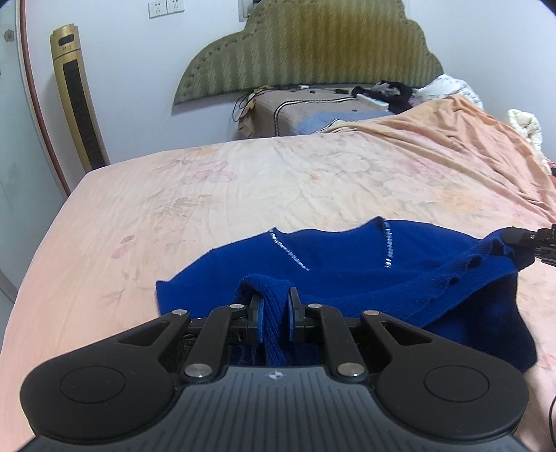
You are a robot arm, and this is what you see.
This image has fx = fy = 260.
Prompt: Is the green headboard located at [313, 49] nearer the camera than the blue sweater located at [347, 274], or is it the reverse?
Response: the blue sweater

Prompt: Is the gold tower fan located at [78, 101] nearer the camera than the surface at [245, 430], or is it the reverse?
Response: the surface at [245, 430]

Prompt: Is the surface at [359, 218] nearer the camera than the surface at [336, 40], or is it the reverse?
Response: the surface at [359, 218]

